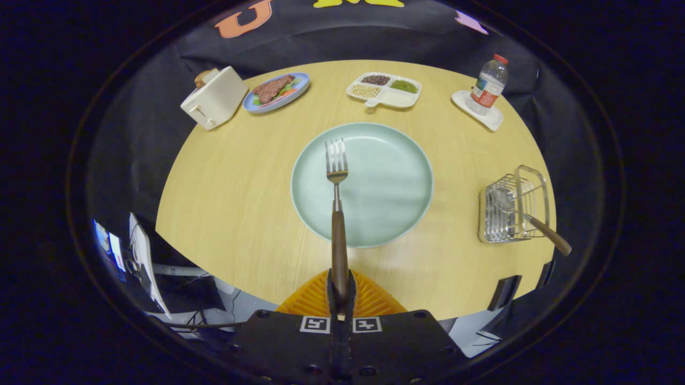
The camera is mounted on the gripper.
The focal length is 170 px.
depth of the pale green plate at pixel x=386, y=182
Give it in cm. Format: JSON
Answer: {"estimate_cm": 25.3}
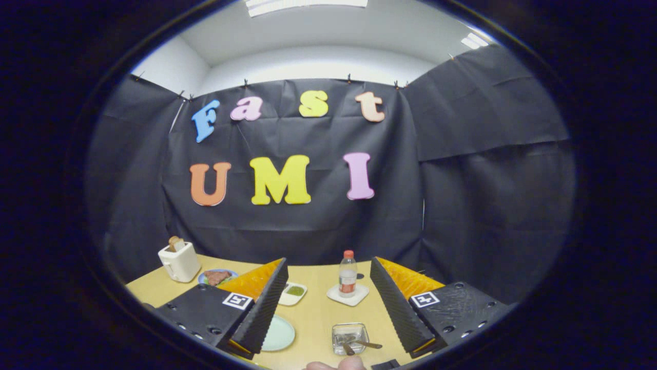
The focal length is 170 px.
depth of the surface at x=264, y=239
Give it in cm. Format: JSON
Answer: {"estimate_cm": 86.9}
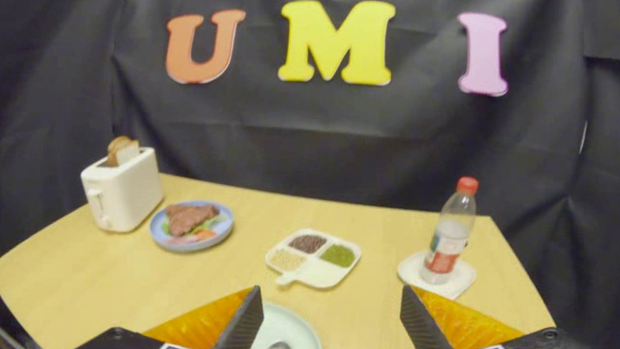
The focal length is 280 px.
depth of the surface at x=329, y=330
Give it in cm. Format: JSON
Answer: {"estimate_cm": 35.5}
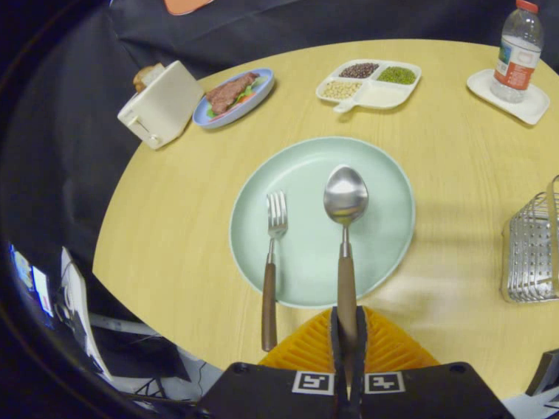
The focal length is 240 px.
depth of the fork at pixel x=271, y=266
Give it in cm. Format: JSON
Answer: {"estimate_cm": 23.0}
